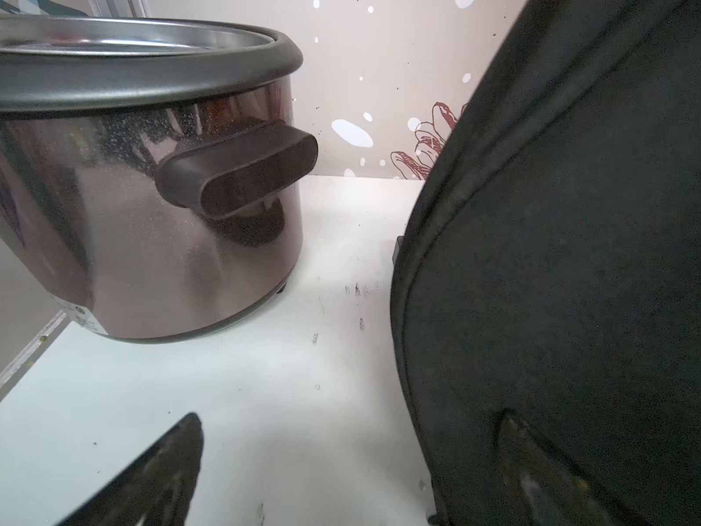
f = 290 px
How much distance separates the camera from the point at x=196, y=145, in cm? approximately 13.7 cm
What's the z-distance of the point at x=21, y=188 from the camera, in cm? approximately 12.4 cm
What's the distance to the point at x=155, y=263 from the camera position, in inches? approximately 6.2 in
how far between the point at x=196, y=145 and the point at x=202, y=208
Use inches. approximately 1.3 in
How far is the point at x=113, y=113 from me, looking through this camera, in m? approximately 0.114 m
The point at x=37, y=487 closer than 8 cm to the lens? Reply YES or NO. NO
